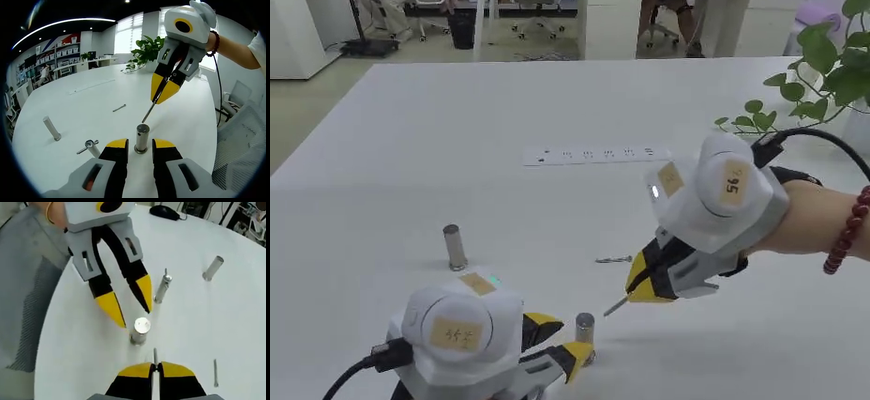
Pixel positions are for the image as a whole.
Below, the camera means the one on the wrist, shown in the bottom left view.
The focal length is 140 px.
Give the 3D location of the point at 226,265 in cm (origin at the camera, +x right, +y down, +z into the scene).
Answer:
(26.3, -10.4, 31.8)

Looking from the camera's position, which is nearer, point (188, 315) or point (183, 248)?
point (188, 315)

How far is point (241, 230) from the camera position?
5.110 feet

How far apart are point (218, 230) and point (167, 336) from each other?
1.627 feet

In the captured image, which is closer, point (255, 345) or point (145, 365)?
point (145, 365)

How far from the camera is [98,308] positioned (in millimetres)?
232

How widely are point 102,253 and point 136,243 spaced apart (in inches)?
6.29

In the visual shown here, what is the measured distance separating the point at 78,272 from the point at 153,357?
157mm

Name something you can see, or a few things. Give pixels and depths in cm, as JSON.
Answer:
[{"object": "loose cotter pin", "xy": [215, 372], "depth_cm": 18.2}, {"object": "short upright metal pin", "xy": [140, 329], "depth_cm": 15.2}]

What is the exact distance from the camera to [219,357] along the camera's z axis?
0.196m

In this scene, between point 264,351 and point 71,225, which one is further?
point 264,351

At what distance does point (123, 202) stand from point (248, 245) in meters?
0.626

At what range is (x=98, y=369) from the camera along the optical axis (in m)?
0.184

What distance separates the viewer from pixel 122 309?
0.768 feet

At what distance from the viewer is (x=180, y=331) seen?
220 millimetres

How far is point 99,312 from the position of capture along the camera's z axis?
22.9cm

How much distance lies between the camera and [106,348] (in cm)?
20.0

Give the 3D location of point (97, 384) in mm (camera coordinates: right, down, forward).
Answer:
(-57, 121, 172)
